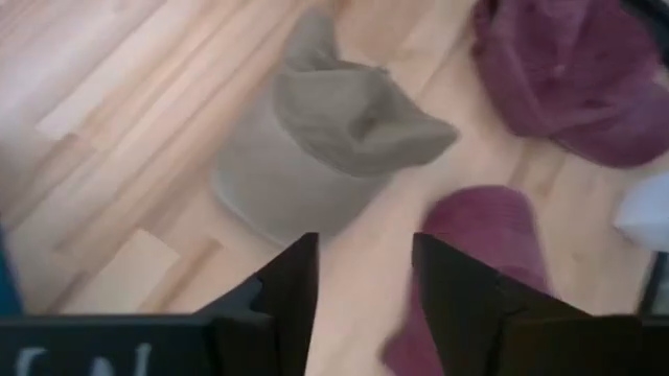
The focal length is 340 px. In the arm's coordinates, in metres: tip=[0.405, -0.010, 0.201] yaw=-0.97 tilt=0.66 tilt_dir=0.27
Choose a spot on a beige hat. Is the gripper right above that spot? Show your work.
Beige hat: pixel (325, 157)
Going straight down, the gripper lands at: (294, 272)
Error right in the image ≈ 0.017 m
Error up in the image ≈ 0.090 m
Image right, in the arm's axes = (cos(yaw), sin(yaw)) = (cos(-0.97), sin(-0.97)) = (0.565, -0.825)
Image up, in the arm's axes = (-sin(yaw), cos(yaw)) = (0.825, 0.565)
Move = error right × image right + error up × image up = 0.017 × (0.565, -0.825) + 0.090 × (0.825, 0.565) = (0.084, 0.037) m
New position = tip + move = (0.405, -0.010) + (0.084, 0.037) = (0.489, 0.027) m
Length of the move = √(0.084² + 0.037²) = 0.092 m
Lined up (within 0.02 m)? 0.092 ≥ 0.02, so no
